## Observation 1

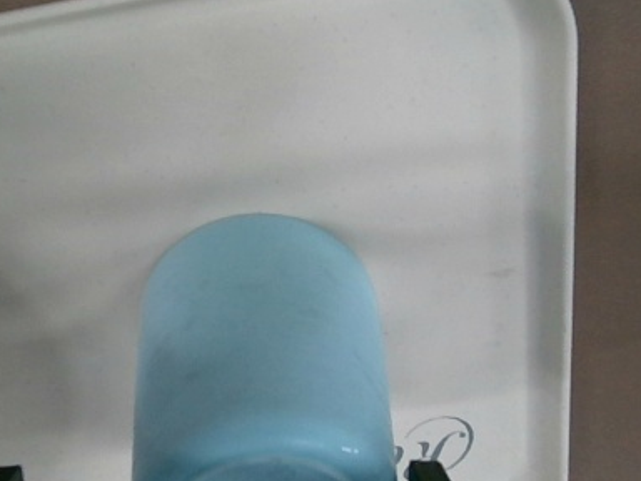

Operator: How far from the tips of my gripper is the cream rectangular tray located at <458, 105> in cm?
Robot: 11.8 centimeters
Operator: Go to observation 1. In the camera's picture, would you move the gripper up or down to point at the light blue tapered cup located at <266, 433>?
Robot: up
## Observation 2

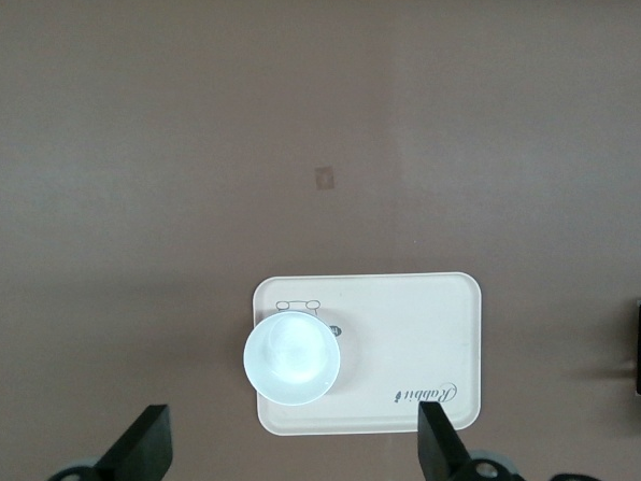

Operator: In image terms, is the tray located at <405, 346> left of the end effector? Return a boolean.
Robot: false
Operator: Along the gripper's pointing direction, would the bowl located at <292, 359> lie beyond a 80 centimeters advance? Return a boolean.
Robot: false
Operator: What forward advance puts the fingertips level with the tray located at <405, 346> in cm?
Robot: 39.9 centimeters
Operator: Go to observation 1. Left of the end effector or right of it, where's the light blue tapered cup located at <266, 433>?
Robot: right
